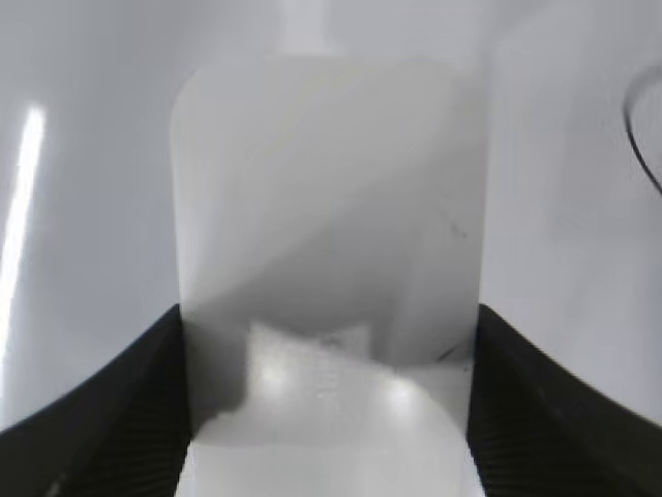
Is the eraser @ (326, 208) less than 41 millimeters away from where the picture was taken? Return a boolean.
false
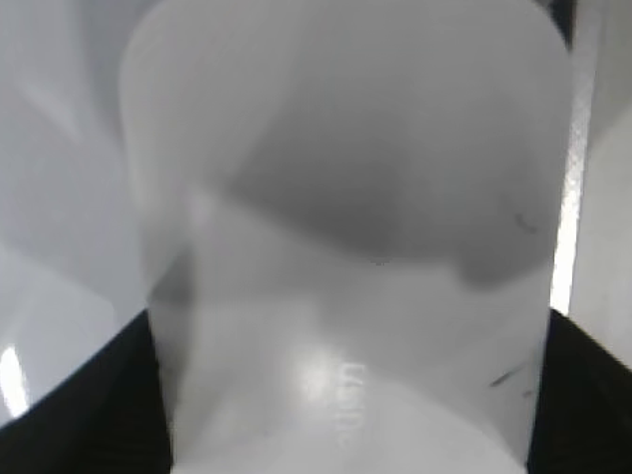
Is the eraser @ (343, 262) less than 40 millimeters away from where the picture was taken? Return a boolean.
false
